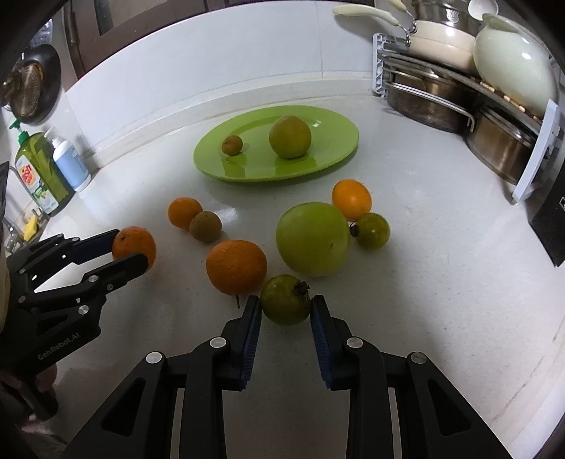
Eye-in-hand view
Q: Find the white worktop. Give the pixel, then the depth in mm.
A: (441, 281), 138 mm
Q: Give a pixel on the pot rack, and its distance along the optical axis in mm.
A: (436, 100), 233 mm
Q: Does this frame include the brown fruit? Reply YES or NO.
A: YES
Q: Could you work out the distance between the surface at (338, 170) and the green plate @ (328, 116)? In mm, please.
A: 129
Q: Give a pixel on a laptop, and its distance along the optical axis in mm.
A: Can't see any laptop
